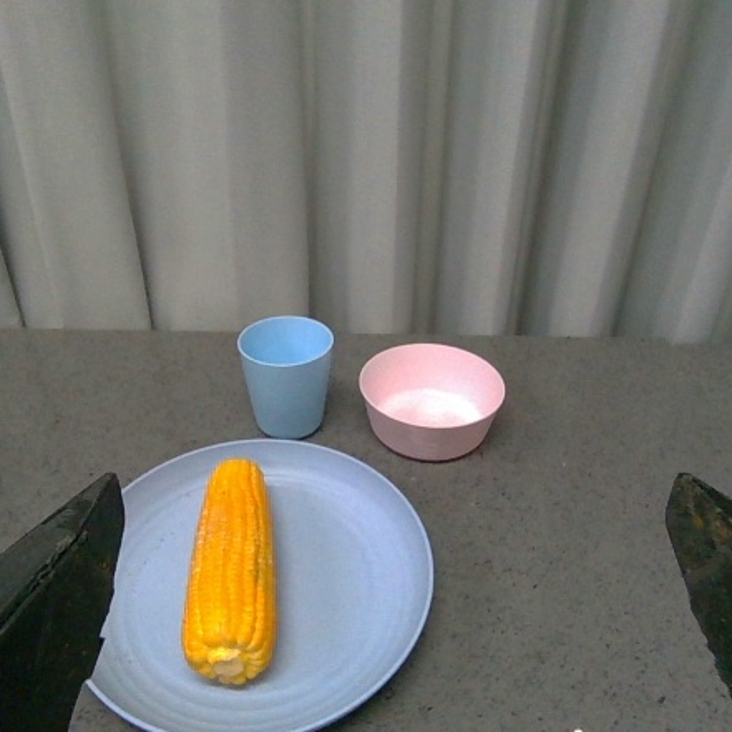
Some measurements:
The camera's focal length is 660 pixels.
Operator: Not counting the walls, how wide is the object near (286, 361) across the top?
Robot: 72 mm
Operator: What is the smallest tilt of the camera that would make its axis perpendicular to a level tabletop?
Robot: 58 degrees
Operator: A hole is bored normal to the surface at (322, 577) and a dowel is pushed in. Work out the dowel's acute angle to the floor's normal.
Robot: 1 degree
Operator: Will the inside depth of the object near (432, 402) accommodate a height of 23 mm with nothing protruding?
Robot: Yes
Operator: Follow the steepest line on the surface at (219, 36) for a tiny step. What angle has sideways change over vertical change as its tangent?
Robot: 1 degree
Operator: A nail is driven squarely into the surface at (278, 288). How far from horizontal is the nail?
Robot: 2 degrees
